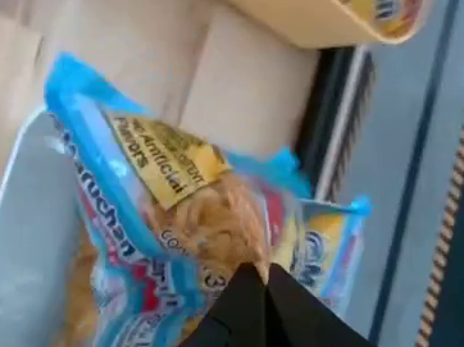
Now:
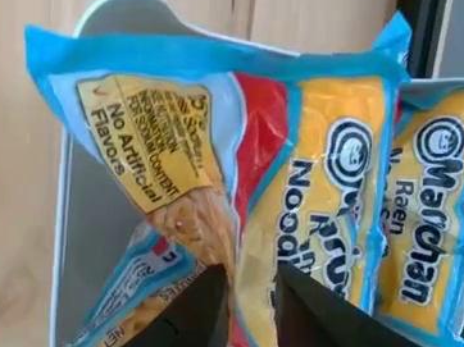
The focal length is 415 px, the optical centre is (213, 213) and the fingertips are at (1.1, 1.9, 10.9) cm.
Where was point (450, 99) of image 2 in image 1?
[317, 218]
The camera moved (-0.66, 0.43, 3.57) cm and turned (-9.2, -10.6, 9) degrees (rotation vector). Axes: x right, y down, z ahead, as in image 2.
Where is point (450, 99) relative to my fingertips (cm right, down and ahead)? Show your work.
In image 1: (317, 218)
Lens distortion: small
Without the rotation = (317, 218) rotated by (9.2, 10.6, -9) degrees = (400, 125)
Disparity in x = 400 - 450 = -50 px
Pixels from centre = 400 - 213 = 187 px
Depth = (focal length · move right - pixels from centre · move ahead) / disparity = (415 · (-0.66) - 187 · 3.57) / (-50) = (-273.9 - 667.59) / (-50) = -941.49 / (-50) = 18.8 cm
Right of the camera ≈ 10.9 cm
Down from the camera ≈ -5.2 cm
Offset = (right, down, depth) - fingertips = (10.9, -5.2, 18.8) - (1.1, 1.9, 10.9) = (9.8, -7.1, 7.9) cm
Would closing now pinch that exact spot? no
